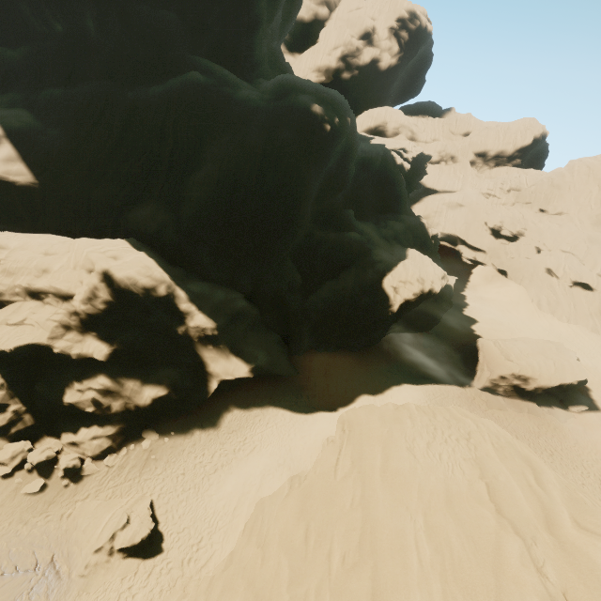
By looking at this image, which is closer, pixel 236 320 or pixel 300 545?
pixel 300 545

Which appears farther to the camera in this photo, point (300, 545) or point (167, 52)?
point (167, 52)

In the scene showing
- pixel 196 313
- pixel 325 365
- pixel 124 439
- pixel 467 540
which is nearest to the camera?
pixel 467 540

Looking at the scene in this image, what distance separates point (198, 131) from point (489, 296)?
53837 millimetres

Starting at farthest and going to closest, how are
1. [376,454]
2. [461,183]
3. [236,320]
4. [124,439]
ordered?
1. [461,183]
2. [236,320]
3. [124,439]
4. [376,454]

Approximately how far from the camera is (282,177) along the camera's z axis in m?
30.2

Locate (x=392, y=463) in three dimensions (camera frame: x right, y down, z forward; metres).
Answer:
(3.81, 6.78, 12.51)

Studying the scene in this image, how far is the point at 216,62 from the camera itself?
36344mm

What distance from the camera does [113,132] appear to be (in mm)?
30906

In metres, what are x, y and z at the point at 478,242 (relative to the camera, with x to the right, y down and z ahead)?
(36.97, -12.00, 62.44)

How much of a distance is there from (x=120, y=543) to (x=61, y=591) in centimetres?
278

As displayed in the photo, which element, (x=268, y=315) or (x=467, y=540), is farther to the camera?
(x=268, y=315)

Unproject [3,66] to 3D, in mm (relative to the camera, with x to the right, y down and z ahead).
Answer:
(-29626, -23354, 29953)

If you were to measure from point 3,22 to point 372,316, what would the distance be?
47092 mm

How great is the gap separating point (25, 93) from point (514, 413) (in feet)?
193

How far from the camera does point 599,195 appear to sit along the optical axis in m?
54.1

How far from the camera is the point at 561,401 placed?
31844mm

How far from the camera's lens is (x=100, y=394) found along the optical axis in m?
20.8

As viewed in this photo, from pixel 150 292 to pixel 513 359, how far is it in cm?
3664

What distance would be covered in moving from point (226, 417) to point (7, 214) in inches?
1108

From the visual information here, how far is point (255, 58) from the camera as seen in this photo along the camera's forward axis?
39562mm

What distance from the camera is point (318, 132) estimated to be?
30.6 metres

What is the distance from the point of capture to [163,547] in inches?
676
